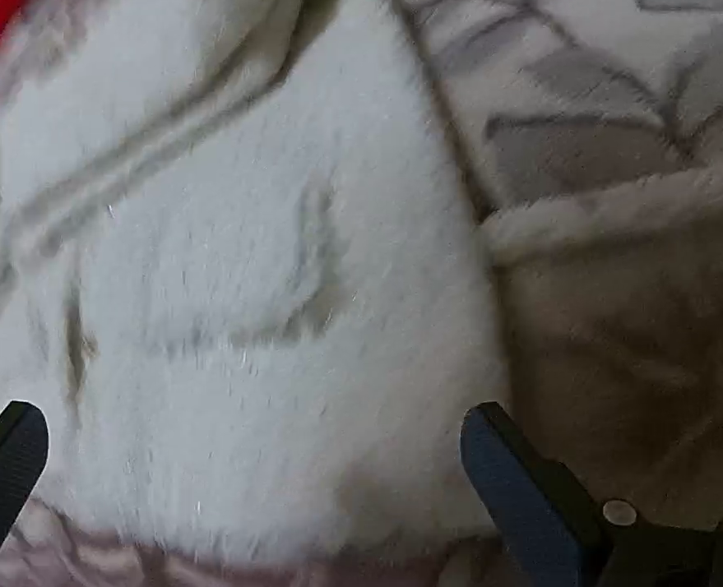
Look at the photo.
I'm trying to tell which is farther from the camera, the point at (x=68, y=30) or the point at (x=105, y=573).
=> The point at (x=68, y=30).
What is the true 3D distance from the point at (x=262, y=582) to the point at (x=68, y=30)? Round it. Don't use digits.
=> Twenty-seven inches.
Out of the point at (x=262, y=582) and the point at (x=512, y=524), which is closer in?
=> The point at (x=512, y=524).
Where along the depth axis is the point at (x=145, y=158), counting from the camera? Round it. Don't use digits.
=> Eleven inches.
